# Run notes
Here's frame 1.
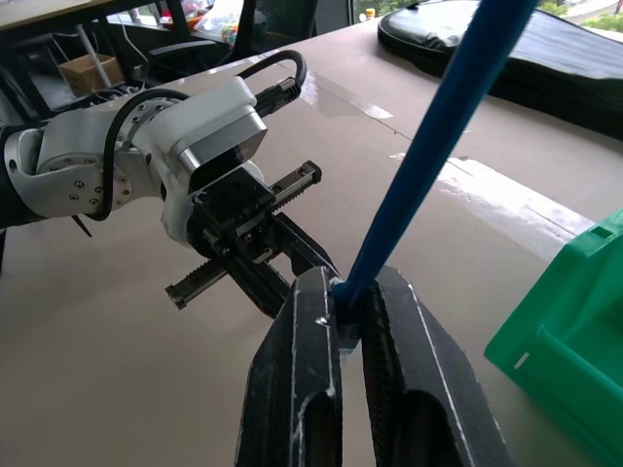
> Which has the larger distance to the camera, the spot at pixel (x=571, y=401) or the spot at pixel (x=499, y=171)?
spot at pixel (x=499, y=171)
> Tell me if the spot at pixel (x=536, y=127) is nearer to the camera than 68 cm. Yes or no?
yes
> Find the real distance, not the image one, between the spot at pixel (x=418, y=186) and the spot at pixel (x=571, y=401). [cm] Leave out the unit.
18.4
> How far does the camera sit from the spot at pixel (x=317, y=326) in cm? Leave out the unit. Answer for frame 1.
6.9
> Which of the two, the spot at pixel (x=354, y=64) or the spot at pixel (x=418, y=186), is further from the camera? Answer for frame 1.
spot at pixel (x=354, y=64)
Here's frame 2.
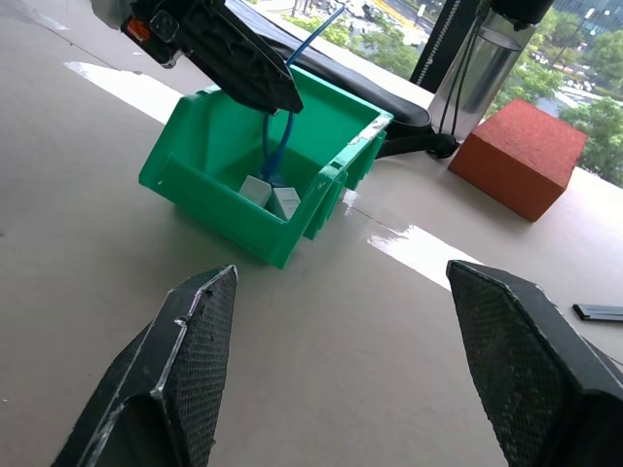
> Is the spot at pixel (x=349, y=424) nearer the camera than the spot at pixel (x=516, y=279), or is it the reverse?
spot at pixel (x=516, y=279)
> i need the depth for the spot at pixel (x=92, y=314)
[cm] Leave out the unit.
21.4
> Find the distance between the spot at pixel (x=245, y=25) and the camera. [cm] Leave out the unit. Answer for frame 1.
114.0
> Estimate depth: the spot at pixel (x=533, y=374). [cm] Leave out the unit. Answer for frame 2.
6.5
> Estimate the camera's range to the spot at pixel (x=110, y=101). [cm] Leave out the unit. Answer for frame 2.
37.4
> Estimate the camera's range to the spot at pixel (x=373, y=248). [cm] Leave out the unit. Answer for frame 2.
32.8
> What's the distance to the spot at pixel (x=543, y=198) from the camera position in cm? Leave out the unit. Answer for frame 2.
42.5
